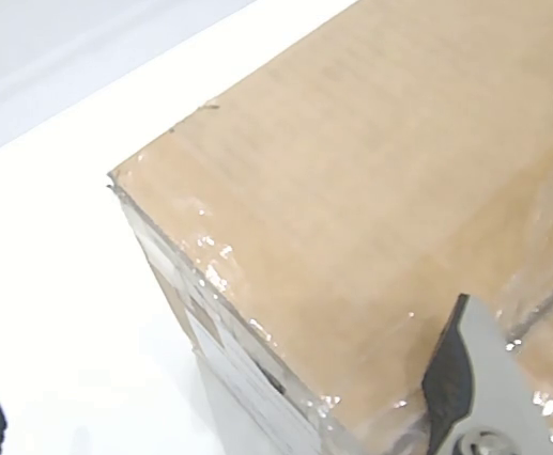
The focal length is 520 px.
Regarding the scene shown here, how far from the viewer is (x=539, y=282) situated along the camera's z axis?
0.14 m

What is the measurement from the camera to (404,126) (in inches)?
6.70

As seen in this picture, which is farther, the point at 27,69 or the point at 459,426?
the point at 27,69

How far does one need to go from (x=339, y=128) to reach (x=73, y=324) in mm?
225

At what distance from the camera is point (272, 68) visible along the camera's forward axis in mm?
187

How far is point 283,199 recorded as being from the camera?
0.512 feet

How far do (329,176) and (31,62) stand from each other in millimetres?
1546

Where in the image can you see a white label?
[266, 403]

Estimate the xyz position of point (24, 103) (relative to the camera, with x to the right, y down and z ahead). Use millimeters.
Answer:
(-689, -350, 1345)

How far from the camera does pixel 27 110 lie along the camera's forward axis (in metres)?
1.33

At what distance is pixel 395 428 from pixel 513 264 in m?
0.05

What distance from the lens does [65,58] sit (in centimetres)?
144.0

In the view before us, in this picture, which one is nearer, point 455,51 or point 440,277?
point 440,277

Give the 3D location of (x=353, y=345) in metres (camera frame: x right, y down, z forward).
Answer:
(0.019, 0.030, 0.132)

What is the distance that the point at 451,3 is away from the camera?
20.2 centimetres

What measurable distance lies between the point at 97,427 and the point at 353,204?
0.21 m

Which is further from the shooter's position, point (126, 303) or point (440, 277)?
point (126, 303)

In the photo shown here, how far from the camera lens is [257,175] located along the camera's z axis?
6.35 inches
